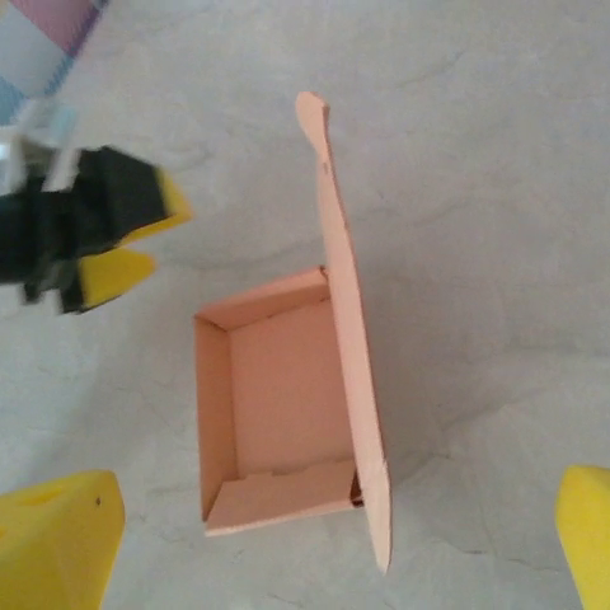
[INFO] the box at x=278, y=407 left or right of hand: Left.
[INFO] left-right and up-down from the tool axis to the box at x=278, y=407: Left: 2 in / down: 6 in.
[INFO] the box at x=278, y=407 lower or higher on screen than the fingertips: Higher.
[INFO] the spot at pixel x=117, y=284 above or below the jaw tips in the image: Above.
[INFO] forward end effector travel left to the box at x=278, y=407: 9 in.
